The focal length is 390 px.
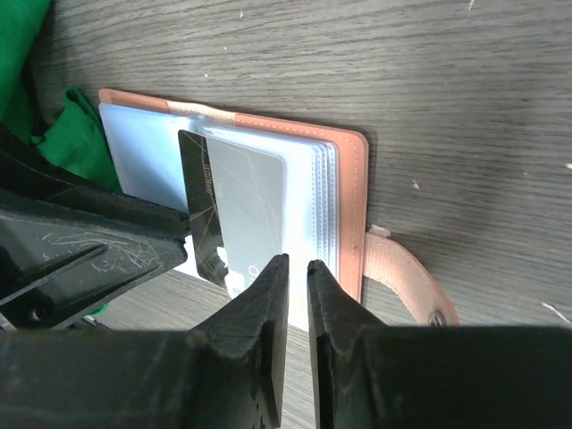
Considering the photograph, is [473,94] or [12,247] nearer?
[473,94]

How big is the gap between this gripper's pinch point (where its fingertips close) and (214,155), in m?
0.06

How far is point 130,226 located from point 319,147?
9.8cm

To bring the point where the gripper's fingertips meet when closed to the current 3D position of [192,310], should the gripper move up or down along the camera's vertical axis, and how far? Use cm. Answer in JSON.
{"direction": "down", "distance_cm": 4.9}

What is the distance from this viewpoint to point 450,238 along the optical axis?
13.2 cm

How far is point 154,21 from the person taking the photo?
6.69 inches

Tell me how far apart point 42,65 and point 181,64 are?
0.419ft

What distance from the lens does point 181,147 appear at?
0.18m

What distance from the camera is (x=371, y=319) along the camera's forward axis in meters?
0.09

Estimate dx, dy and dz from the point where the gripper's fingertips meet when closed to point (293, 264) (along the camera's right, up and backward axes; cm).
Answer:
(-0.1, -0.2, -1.9)

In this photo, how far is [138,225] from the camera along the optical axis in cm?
18.4

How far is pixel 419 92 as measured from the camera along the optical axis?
11.6cm

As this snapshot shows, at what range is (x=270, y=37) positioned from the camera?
0.14 meters

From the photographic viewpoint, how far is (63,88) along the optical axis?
24.1 centimetres

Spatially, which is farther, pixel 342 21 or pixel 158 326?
pixel 158 326

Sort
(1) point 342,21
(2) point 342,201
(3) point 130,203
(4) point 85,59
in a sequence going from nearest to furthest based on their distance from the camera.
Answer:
(1) point 342,21 < (2) point 342,201 < (3) point 130,203 < (4) point 85,59

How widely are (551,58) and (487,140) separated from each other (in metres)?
0.03

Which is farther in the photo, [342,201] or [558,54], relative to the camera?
[342,201]

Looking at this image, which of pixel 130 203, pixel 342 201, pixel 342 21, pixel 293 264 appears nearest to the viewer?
pixel 342 21

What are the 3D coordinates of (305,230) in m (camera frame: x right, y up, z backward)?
(0.008, -0.006, -0.156)

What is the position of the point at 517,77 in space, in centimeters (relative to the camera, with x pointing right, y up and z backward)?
(6.2, 3.6, -9.9)

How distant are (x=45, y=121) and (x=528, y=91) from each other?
293mm

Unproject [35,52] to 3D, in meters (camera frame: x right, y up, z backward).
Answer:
(-0.152, 0.098, -0.241)

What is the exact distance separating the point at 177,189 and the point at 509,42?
0.15 m

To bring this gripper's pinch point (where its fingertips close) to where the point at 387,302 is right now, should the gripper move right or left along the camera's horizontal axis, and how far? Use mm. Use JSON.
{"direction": "right", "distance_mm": 39}

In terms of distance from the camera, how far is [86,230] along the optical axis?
0.17m

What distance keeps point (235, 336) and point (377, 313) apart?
10.9 cm
